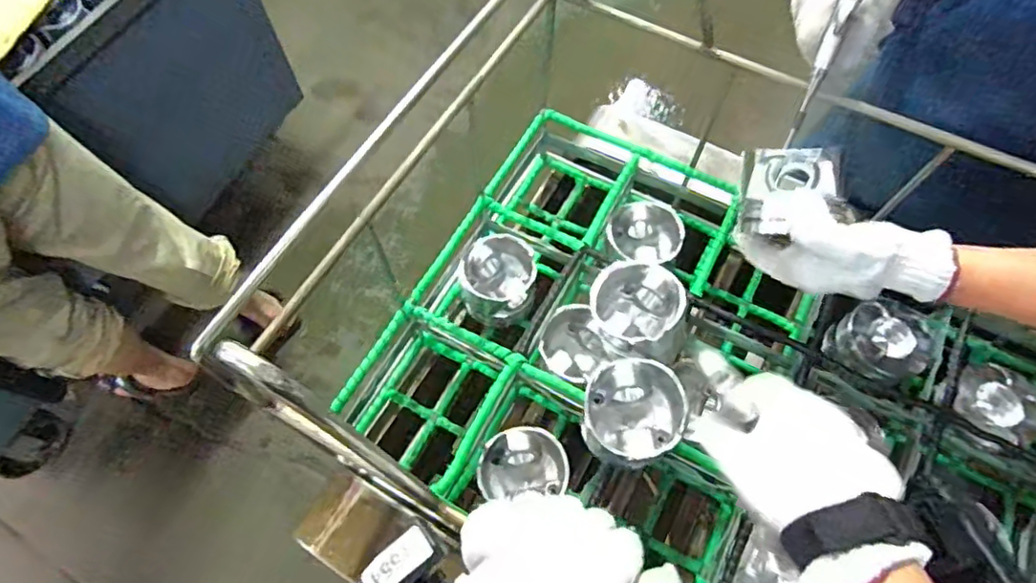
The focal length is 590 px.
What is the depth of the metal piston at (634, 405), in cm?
53.9
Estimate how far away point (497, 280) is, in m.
0.684
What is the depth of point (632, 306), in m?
0.560
